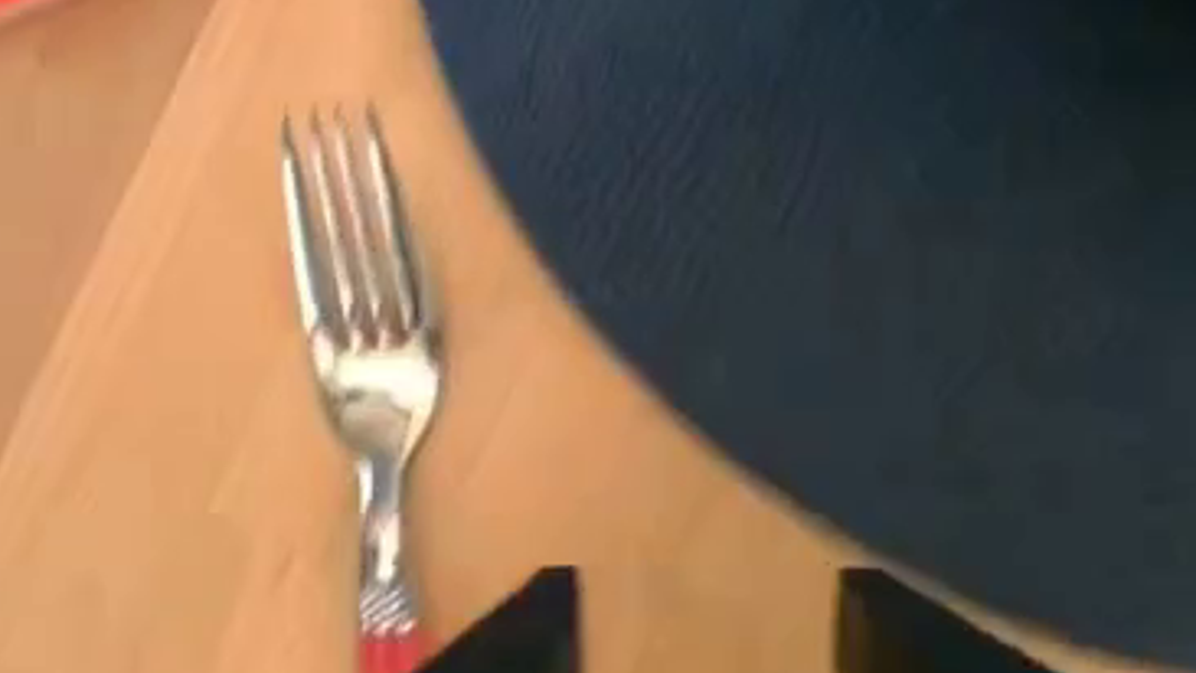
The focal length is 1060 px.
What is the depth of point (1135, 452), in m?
0.19
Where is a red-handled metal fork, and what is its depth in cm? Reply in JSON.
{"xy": [364, 370], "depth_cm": 21.1}
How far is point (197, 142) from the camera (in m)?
0.22
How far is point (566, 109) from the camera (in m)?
0.21
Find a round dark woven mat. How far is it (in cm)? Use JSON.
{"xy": [1093, 194], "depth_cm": 19.7}
